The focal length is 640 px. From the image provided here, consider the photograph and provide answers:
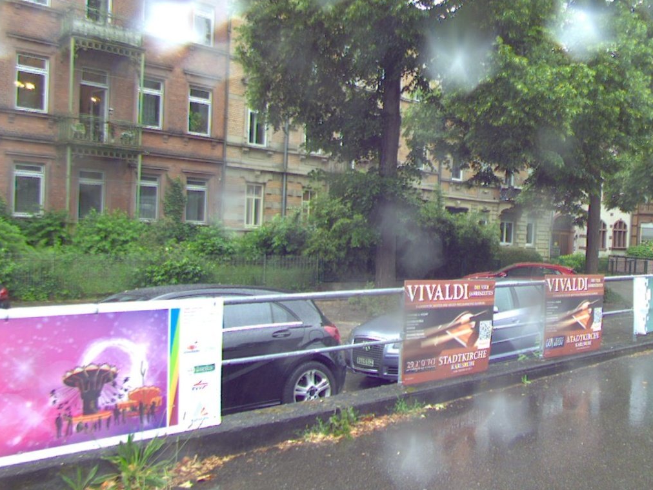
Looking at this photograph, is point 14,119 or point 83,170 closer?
point 14,119

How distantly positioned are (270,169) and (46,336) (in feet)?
85.1

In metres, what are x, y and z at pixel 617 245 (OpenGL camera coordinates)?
(23.04, 0.01, -48.70)

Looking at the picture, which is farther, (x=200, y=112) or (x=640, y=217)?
(x=640, y=217)

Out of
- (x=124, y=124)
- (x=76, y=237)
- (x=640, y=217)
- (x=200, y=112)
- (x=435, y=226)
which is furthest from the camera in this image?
(x=640, y=217)

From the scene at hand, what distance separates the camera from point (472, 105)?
12.3m

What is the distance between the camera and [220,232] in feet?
91.8

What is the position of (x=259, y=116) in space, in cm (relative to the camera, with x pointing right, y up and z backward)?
(-176, 329, -1726)

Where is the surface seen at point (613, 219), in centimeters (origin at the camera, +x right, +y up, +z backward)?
(2216, 192, -4752)

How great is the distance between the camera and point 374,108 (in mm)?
16474

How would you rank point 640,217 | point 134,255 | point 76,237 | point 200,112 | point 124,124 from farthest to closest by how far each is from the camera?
point 640,217
point 200,112
point 124,124
point 76,237
point 134,255

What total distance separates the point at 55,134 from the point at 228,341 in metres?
20.3

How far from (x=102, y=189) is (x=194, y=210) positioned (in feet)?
13.6

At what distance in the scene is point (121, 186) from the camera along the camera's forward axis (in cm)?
2548

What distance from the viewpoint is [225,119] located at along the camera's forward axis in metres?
27.9

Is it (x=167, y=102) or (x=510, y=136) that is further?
(x=167, y=102)

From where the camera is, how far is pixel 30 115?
2357cm

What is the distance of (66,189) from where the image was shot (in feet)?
75.5

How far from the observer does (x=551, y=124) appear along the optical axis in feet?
37.6

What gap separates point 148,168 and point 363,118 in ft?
41.2

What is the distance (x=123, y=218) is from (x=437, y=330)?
19.8 m

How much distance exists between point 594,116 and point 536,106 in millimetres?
2856

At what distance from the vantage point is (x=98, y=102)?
25.9 metres
